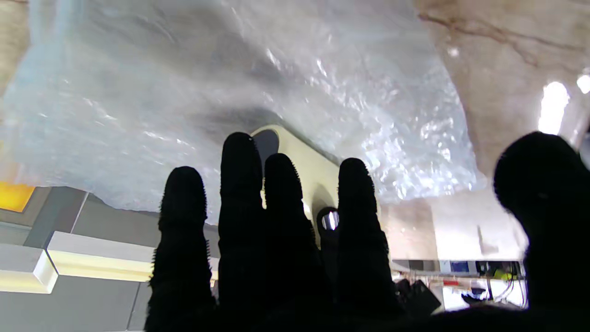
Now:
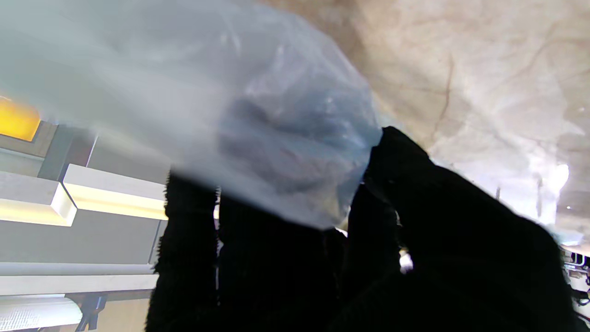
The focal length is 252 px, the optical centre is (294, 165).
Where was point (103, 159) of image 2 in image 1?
[88, 224]
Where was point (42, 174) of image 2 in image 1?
[28, 243]
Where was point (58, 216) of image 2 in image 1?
[39, 283]
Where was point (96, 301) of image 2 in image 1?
out of view
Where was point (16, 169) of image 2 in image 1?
[4, 239]
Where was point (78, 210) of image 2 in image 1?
[59, 276]
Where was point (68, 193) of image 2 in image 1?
[51, 260]
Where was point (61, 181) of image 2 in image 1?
[45, 249]
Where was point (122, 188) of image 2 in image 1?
[104, 252]
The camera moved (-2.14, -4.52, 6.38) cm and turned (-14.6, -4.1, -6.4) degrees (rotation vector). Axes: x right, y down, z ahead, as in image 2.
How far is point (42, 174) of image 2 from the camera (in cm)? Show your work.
Match in image 1: (28, 243)
Lens distortion: too large to triangulate
Depth ~ 38.9 cm
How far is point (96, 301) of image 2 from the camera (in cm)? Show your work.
Match in image 1: out of view, so can't triangulate
Depth ~ 42.4 cm
